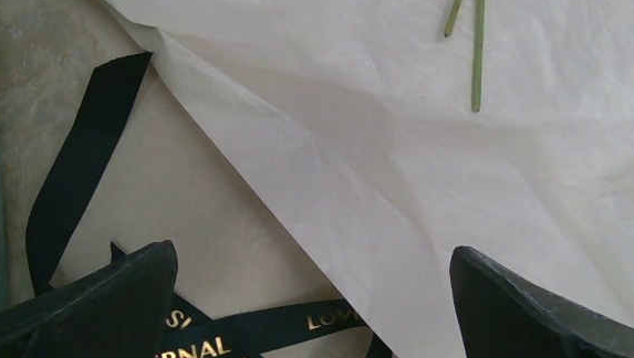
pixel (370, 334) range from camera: 0.290 meters
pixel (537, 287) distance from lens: 0.106 meters
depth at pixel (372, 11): 0.319 meters
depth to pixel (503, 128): 0.324 meters
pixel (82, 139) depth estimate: 0.271 meters
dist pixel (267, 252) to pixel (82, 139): 0.122 meters
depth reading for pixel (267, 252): 0.286 meters
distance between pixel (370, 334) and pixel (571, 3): 0.285 meters
